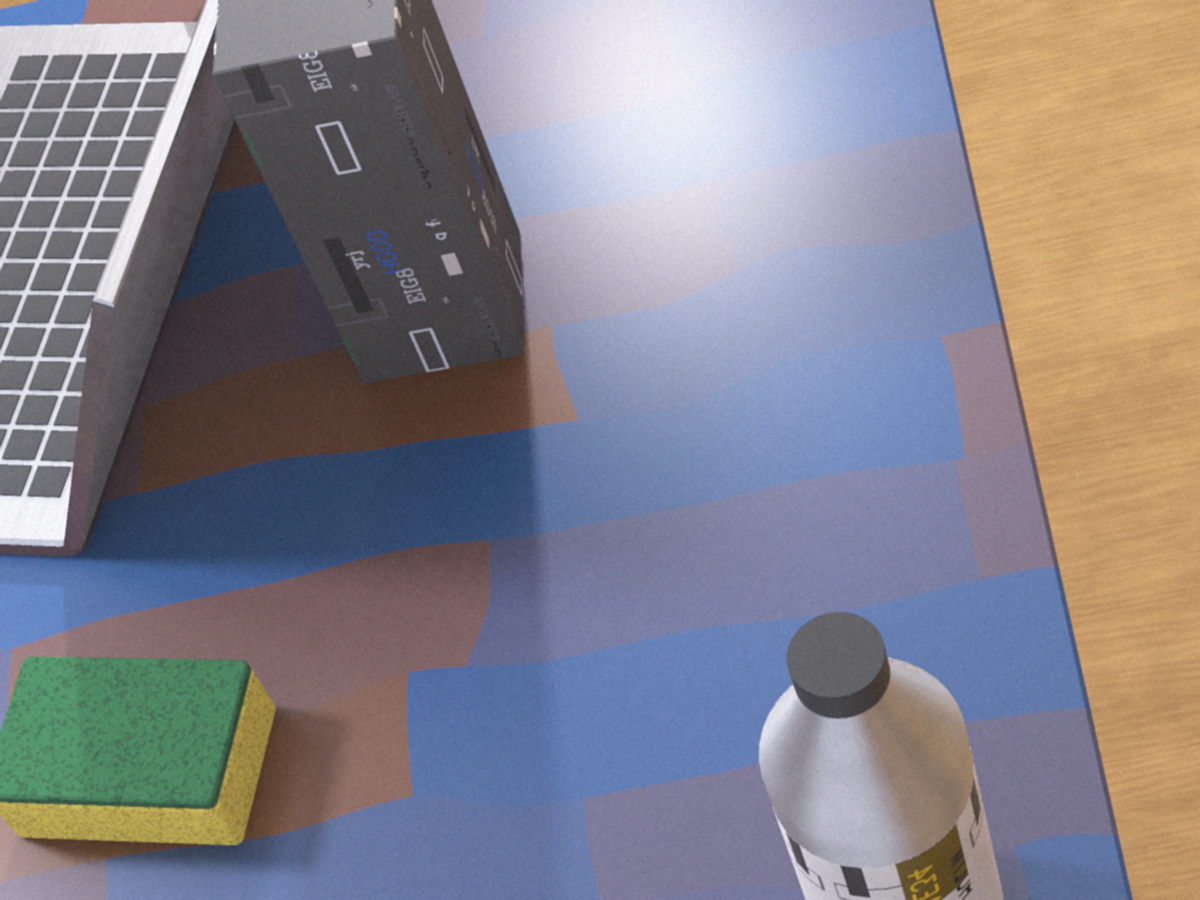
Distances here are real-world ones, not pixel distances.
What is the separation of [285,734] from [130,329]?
6.85 inches

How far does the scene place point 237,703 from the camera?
1008 mm

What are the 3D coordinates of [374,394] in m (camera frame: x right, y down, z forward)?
(-0.099, -0.024, 1.133)

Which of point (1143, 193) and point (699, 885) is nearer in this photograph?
point (699, 885)

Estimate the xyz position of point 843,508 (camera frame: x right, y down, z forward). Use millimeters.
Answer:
(98, 24, 1043)

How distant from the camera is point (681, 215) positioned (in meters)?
1.15

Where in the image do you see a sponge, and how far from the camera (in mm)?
(133, 749), 1006 mm

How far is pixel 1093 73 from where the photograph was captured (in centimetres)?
229.4

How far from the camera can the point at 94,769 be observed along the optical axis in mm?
1005

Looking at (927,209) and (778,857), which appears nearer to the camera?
(778,857)

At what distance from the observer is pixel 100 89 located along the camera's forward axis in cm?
126.9

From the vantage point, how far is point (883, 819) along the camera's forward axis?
804 mm

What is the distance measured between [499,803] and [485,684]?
2.16 inches

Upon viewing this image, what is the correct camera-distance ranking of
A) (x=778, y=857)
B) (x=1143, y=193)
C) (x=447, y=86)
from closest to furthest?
(x=778, y=857)
(x=447, y=86)
(x=1143, y=193)

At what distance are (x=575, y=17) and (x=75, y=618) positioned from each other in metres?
0.38

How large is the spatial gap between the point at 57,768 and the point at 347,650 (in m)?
0.13

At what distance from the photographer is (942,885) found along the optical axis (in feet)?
2.77

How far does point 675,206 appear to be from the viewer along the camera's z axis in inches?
45.57
